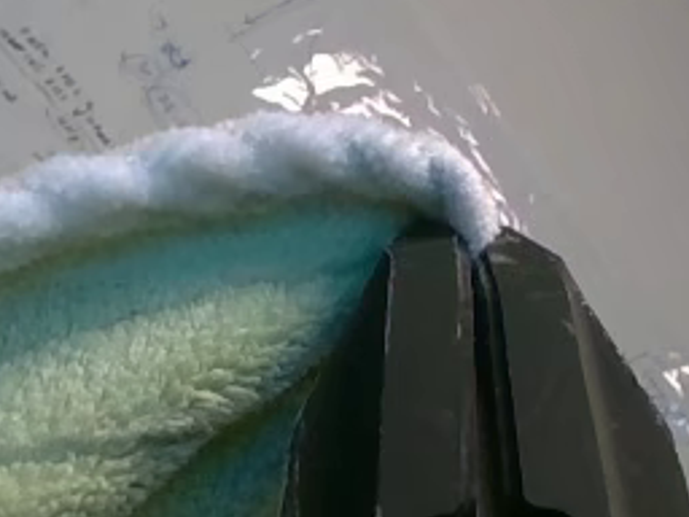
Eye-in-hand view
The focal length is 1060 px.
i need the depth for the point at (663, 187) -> Around 131.5 cm.
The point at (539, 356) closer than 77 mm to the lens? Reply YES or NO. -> NO
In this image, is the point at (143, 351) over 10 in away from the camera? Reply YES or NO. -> NO
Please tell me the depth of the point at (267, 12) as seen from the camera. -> The camera is 120.5 cm from the point at (267, 12).
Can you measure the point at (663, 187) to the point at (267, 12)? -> My estimate is 53.3 cm.
